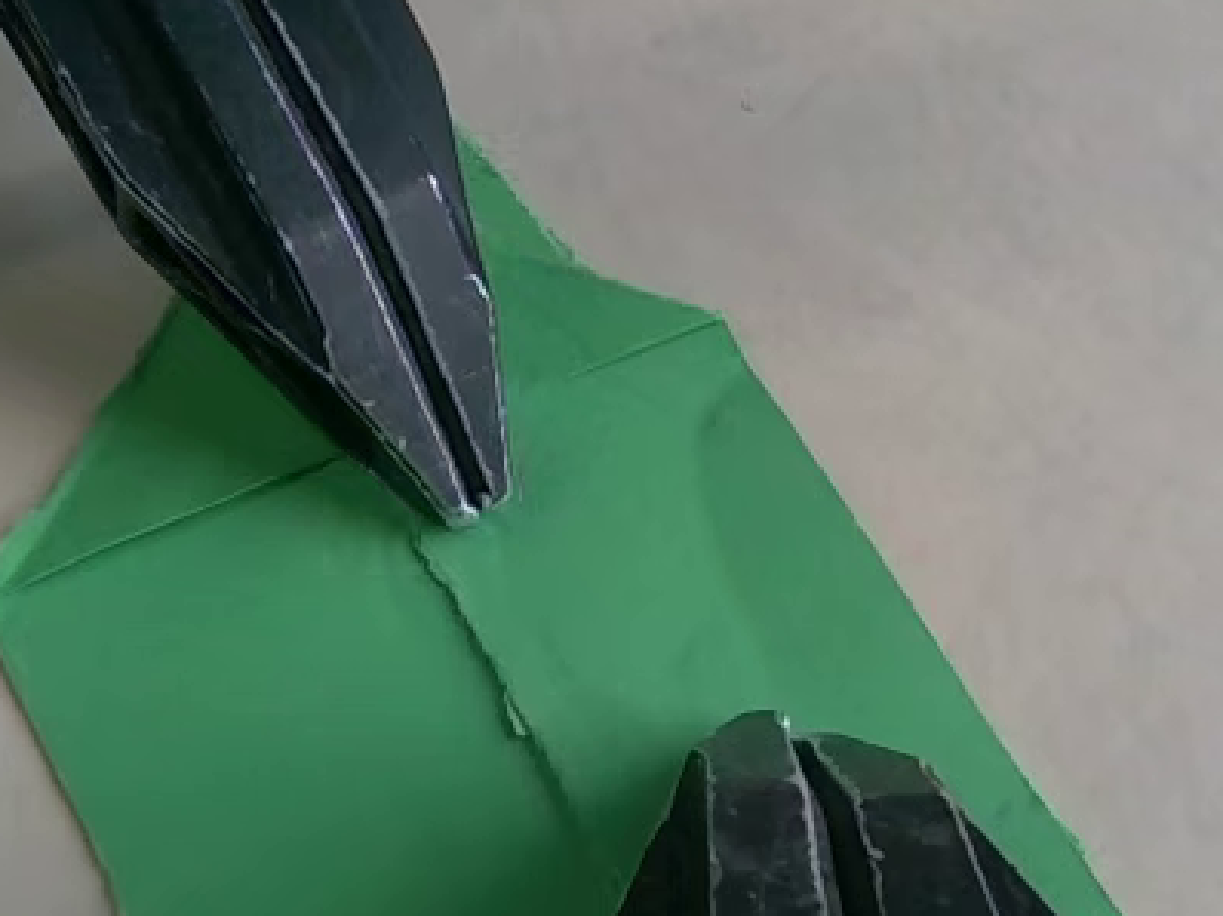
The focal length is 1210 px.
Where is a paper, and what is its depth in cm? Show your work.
Location: (370, 748)
Endpoints: (119, 915), (839, 508)
Size in pixels = √((839 − 119)² + (915 − 508)²) = 827 px
True size ≈ 7.3 cm
Depth = focal length × true size ÷ size in pixels = 1210 × 7.3 ÷ 827 = 10.7 cm
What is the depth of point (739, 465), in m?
0.12
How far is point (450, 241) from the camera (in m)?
0.11
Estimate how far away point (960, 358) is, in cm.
12.9
